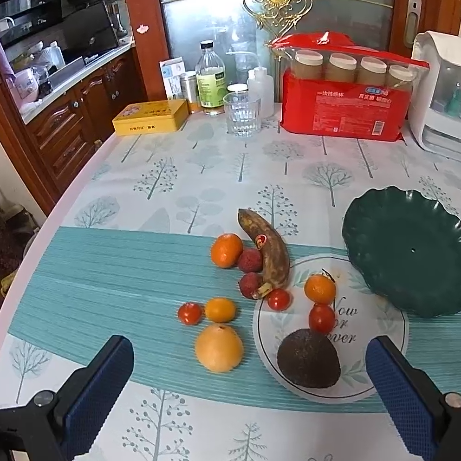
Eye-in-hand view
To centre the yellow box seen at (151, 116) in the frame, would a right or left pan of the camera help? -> left
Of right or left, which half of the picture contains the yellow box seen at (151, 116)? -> left
